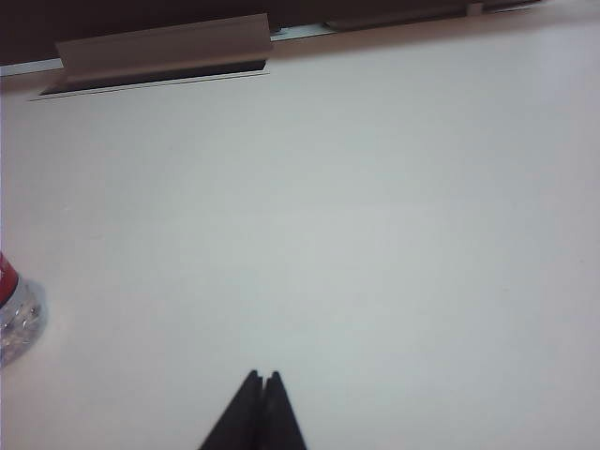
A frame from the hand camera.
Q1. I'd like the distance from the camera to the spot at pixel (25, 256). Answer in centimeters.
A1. roughly 34.8cm

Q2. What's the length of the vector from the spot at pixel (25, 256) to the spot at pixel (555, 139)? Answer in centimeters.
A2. roughly 45.1cm

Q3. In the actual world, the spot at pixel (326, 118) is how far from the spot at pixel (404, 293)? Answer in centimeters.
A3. roughly 26.2cm

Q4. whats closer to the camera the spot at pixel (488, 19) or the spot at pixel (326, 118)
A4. the spot at pixel (326, 118)

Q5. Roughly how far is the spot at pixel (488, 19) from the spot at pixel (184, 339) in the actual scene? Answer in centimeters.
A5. roughly 64.2cm

